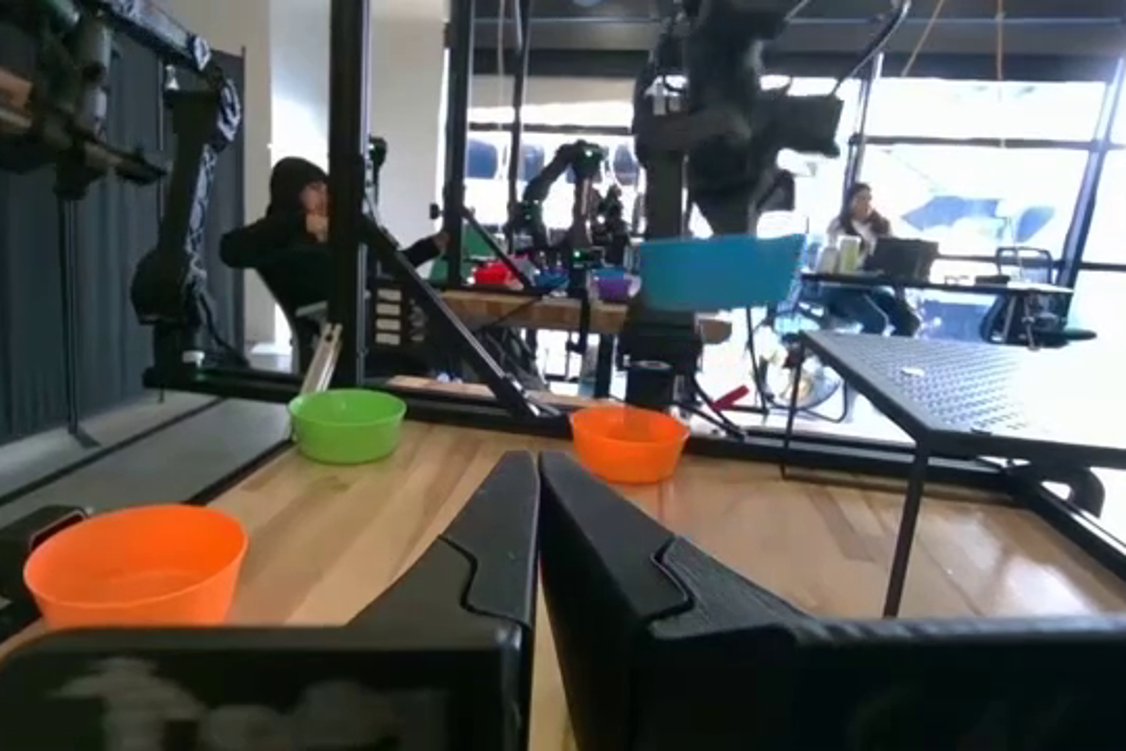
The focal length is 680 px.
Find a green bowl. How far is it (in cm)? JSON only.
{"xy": [349, 418], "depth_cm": 72.8}
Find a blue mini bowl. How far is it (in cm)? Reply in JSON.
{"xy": [728, 272], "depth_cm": 48.2}
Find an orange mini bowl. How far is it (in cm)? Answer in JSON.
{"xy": [140, 566], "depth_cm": 43.6}
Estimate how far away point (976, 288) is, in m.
3.431
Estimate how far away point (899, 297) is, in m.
3.457
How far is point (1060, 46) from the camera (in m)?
3.492
